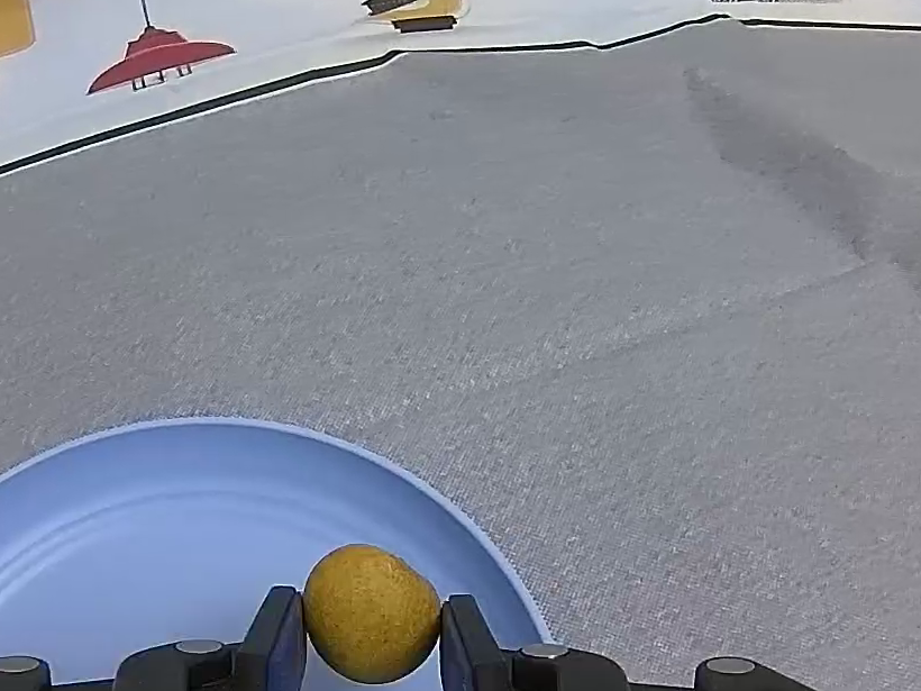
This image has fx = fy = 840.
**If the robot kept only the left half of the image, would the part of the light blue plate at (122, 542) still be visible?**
yes

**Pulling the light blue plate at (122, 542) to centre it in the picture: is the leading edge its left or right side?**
right

